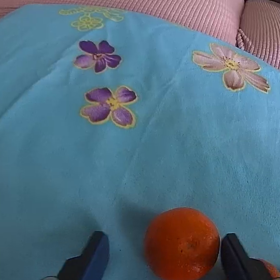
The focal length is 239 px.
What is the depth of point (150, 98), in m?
0.178
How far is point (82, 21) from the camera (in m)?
0.214
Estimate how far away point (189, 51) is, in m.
0.222
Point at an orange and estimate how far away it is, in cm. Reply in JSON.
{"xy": [182, 244], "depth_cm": 10.7}
